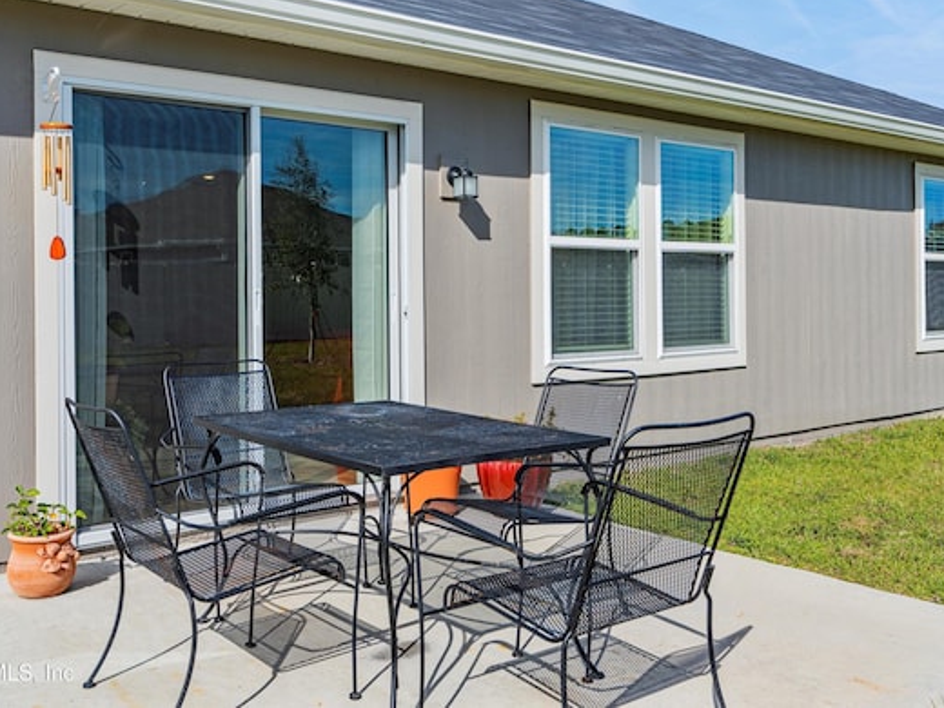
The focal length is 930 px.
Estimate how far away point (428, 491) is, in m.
4.781
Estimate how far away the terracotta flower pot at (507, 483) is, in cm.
484.0
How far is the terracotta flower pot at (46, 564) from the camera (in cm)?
358.8
